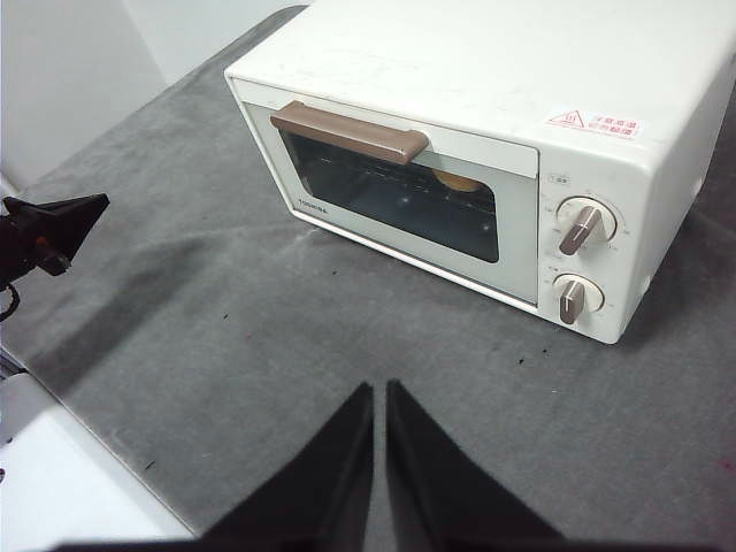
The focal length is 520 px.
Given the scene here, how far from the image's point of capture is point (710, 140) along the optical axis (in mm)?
405

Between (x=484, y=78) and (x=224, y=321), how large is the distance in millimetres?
346

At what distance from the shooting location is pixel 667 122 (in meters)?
0.29

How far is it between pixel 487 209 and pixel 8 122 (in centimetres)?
136.2

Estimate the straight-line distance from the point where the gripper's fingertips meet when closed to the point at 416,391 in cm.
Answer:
32.8

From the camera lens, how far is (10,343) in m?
0.58

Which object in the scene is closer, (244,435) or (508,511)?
(508,511)

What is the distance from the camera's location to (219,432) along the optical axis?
1.495ft

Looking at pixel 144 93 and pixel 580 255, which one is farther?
pixel 144 93

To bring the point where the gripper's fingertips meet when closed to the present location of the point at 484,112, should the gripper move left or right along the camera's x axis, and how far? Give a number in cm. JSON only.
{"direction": "right", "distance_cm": 6.8}

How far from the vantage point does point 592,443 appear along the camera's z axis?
1.266ft

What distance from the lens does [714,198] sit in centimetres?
50.9

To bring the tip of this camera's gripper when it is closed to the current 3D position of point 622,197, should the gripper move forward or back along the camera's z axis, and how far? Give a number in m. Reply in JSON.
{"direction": "forward", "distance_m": 0.174}

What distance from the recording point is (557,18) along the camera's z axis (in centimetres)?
38.7

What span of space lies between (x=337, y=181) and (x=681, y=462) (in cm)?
36.1

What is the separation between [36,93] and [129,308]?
3.352ft

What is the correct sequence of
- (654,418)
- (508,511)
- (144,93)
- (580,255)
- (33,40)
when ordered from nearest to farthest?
1. (508,511)
2. (580,255)
3. (654,418)
4. (33,40)
5. (144,93)

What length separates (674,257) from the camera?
47.5 centimetres

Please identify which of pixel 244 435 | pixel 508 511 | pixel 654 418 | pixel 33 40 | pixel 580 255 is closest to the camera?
pixel 508 511

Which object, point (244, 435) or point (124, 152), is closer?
point (244, 435)

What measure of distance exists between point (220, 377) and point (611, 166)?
381 millimetres

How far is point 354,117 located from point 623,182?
19.4 centimetres

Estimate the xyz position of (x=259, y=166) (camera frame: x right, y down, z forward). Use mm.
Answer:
(-160, -148, 706)

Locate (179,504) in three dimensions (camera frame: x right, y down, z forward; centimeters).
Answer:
(-15.9, 18.6, 42.1)

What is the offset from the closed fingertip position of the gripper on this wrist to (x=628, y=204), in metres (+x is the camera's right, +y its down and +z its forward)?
(0.143, -0.070, 0.175)

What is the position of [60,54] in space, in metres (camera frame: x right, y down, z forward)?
(-0.778, -0.540, 1.274)

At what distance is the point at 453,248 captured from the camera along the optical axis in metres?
0.45
